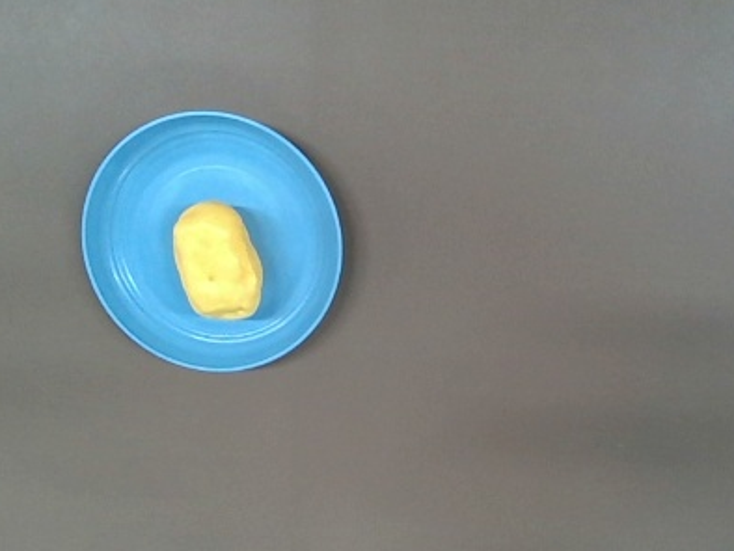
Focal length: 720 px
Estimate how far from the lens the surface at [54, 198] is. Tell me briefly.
The surface at [54, 198] appears at a camera distance of 576mm.
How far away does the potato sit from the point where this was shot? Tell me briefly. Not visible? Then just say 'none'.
The distance between the lens and the potato is 527mm.
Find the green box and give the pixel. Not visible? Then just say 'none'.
none
